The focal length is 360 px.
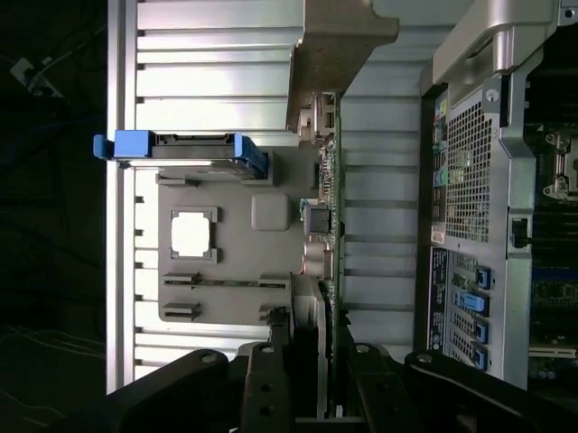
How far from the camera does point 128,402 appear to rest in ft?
0.261

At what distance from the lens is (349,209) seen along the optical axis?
1.340 ft

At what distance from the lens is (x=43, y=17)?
1.307 m

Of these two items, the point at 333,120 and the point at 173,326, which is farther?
the point at 173,326

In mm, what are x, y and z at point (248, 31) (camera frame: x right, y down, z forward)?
(-46, -222, 412)

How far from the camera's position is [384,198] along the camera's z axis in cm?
40.5

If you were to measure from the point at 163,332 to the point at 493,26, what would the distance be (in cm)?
44.2

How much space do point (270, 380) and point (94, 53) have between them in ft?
5.022

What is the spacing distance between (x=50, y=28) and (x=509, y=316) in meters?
1.677

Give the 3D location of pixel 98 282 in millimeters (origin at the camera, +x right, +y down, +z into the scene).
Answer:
(-690, 226, 1288)

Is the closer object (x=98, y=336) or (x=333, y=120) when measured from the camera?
(x=333, y=120)

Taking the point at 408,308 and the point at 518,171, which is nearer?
the point at 518,171

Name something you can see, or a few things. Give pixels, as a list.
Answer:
- thin card (331, 207)

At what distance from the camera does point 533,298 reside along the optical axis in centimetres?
37.7

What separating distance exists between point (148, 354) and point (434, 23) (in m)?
0.512

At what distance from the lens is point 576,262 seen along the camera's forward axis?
371 millimetres

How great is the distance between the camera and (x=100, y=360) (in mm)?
1309

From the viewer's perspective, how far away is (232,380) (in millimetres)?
99
